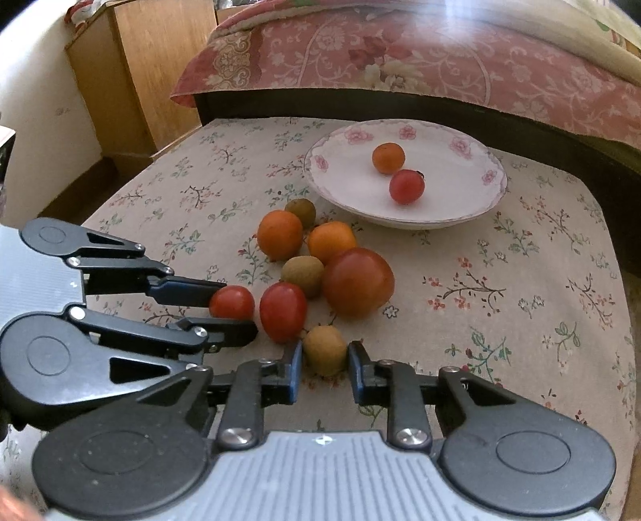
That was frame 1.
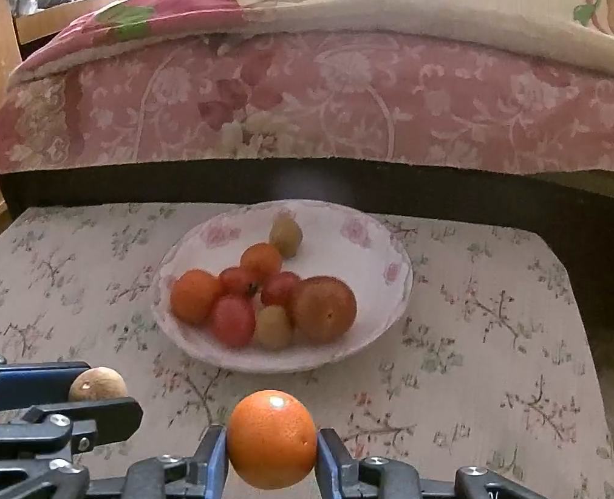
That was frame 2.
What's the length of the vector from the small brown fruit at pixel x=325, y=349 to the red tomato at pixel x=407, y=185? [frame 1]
15.7 centimetres
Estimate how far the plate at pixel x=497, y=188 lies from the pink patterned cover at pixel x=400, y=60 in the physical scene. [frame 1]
20.8 centimetres
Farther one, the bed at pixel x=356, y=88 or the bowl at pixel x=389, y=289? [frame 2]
the bed
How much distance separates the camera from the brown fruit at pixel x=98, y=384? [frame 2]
16.5 centimetres
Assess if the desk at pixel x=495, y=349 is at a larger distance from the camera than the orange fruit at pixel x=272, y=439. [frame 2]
yes
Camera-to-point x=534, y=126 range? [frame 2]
34.7 centimetres
